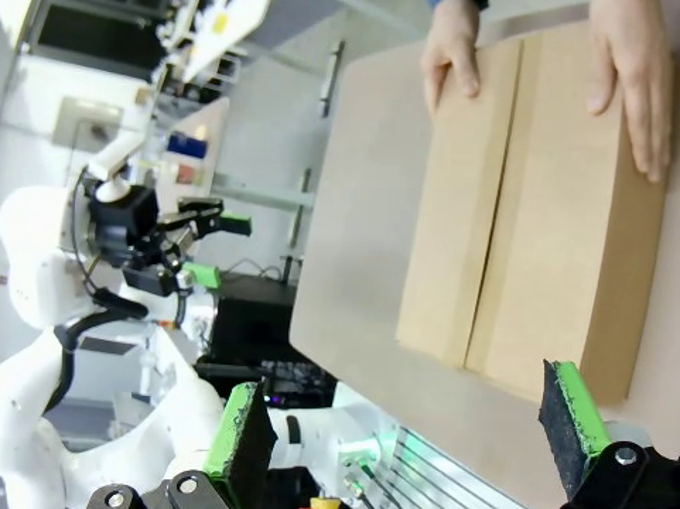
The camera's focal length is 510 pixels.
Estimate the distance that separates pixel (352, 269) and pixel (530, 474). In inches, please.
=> About 19.0 in.
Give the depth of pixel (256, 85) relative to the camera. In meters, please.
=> The camera is 4.212 m from pixel (256, 85).
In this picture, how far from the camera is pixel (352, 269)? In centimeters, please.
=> The depth is 89.6 cm.
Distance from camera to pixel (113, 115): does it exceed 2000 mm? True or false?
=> true
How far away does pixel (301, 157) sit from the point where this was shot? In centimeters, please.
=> Somewhere near 313.2 cm.
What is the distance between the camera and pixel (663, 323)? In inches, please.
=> Close to 16.1 in.
